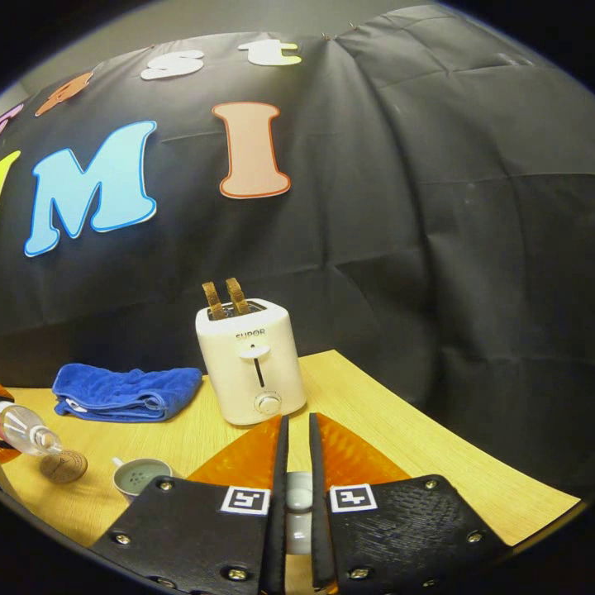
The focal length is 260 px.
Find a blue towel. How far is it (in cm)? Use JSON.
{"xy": [101, 395], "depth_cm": 37.7}
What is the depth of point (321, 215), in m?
0.589
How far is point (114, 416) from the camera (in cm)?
34.0
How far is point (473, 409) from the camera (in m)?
0.405
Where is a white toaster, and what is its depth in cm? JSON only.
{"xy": [248, 340], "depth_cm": 31.3}
